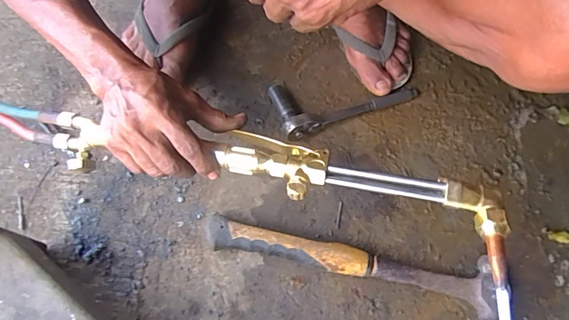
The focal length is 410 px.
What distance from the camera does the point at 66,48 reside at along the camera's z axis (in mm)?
411

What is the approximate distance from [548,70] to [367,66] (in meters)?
0.299

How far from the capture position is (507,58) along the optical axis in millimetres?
297

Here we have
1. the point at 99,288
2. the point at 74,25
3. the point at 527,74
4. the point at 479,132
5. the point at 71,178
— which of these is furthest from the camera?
the point at 479,132

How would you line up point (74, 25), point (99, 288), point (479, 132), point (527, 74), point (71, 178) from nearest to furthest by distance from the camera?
point (527, 74) → point (74, 25) → point (99, 288) → point (71, 178) → point (479, 132)

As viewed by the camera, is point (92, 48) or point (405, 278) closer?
point (92, 48)

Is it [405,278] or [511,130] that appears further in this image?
[511,130]

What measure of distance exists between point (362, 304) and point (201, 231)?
0.654 ft

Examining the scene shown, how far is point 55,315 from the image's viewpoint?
0.344 meters

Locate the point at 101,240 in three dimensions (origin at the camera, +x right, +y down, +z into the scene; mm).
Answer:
(-206, 90, 465)

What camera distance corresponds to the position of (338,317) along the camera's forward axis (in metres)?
0.445

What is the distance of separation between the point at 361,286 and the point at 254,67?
0.322m

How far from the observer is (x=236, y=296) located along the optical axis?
0.451 m

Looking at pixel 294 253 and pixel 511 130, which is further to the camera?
pixel 511 130

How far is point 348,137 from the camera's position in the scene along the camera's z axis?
1.766 feet

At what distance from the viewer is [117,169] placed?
0.506 metres

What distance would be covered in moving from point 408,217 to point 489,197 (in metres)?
0.144

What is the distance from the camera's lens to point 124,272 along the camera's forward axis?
0.455 meters

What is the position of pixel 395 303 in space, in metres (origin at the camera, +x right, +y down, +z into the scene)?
(0.123, 0.158, 0.455)

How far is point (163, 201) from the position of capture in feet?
1.616

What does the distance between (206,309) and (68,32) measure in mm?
314

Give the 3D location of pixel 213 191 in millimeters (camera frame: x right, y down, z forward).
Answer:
(-86, 38, 500)

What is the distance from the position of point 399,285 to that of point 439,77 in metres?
0.305
